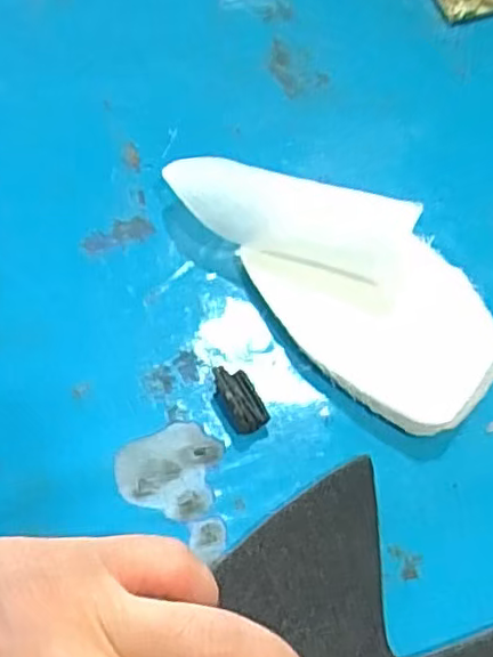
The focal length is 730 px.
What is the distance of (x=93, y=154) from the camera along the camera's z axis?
12.40 inches

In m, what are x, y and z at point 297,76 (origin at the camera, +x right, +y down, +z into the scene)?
(0.020, -0.106, 0.342)

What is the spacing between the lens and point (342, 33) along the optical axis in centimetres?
35.2

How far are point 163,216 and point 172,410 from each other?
0.086m

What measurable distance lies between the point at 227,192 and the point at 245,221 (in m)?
0.014

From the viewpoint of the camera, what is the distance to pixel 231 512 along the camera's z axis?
23.6 centimetres

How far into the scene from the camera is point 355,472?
0.780ft

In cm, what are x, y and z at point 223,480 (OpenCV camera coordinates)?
(-0.8, 5.1, 24.2)

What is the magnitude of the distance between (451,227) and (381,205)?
0.122ft

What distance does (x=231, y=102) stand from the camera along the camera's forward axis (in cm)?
33.2

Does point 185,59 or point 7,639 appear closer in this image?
point 7,639

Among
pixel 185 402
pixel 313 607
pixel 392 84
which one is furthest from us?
pixel 392 84

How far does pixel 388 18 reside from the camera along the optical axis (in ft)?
1.158

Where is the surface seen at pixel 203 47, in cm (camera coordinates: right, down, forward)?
(-2.1, -12.4, 35.3)

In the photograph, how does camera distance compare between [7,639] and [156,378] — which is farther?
[156,378]

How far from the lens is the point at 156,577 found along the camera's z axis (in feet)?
0.612

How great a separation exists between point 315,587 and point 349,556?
15mm

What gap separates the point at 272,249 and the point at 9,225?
107 mm

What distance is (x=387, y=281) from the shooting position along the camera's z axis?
0.270 metres

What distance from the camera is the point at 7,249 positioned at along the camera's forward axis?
29.2 centimetres

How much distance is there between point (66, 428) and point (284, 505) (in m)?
0.081

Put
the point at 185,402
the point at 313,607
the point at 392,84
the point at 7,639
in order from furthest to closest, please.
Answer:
1. the point at 392,84
2. the point at 185,402
3. the point at 313,607
4. the point at 7,639

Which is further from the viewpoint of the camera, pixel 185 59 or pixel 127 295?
pixel 185 59
